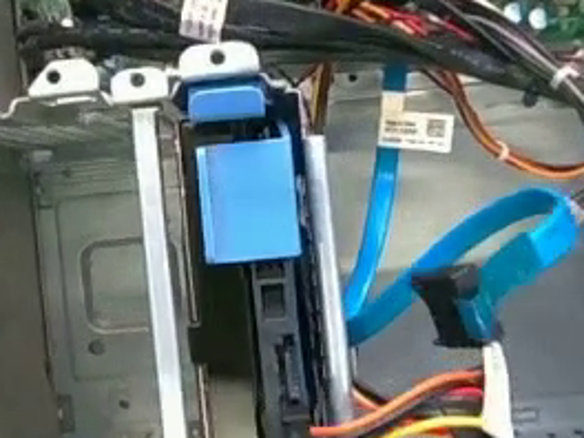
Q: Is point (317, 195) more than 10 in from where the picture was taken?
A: No.
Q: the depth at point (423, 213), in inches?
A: 14.0 in.
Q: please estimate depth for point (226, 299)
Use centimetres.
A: 19.9 cm.
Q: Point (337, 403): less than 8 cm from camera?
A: No.
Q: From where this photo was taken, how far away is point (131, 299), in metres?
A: 0.347 m.
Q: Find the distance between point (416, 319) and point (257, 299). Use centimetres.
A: 17.0 cm.
